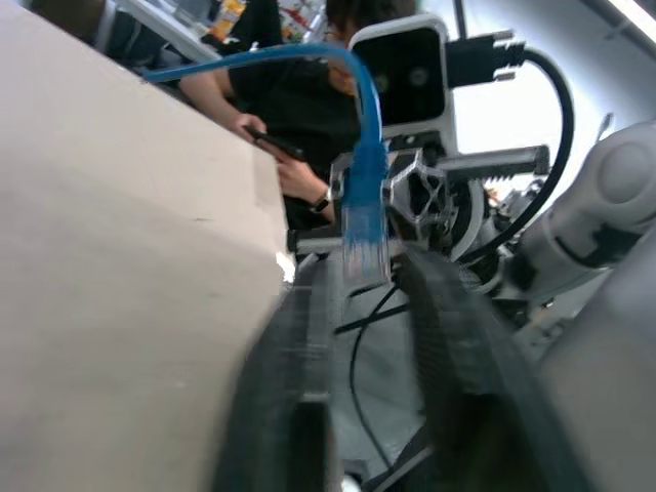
Could you estimate how far the point at (x=484, y=281) is from the camera, in mm? Digits only. 334
Quick one: depth of the point at (x=247, y=194), in mm? Digits only. 499
camera to the point at (x=115, y=221) longer than camera to the point at (x=402, y=263)? Yes or no? yes
what is distance of the point at (x=197, y=290) to the camera
Measure in mm. Digits only. 298
